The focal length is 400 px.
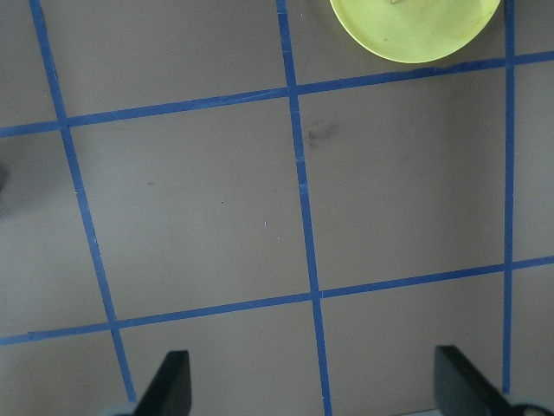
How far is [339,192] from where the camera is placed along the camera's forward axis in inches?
17.83

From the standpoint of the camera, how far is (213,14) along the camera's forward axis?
401 millimetres

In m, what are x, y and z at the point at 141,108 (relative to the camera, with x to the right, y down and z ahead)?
(-0.145, -0.103, 0.419)

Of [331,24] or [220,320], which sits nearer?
[331,24]

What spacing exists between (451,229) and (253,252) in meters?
0.234

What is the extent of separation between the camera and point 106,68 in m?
0.408

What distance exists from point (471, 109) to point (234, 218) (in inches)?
11.35

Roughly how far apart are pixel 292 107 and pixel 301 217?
122mm

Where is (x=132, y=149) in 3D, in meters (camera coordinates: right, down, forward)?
(-0.159, -0.062, 0.429)

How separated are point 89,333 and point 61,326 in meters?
0.034

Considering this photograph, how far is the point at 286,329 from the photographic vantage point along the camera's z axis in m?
0.491

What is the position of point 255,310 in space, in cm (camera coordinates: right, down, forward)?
(-3.0, 12.4, 48.2)

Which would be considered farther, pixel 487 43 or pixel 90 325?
pixel 90 325

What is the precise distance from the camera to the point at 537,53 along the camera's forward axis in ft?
1.403

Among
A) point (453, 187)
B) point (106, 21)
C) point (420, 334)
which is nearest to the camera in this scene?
point (106, 21)

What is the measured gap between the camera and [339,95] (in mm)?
427

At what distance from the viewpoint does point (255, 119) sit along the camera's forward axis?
0.428 metres

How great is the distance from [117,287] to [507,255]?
1.530ft

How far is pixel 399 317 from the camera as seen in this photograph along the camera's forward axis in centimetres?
49.6

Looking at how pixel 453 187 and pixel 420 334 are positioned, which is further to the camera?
pixel 420 334

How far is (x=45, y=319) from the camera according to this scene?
0.471m

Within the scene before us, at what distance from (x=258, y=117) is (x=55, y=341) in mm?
359

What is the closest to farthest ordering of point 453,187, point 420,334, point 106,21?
point 106,21 < point 453,187 < point 420,334
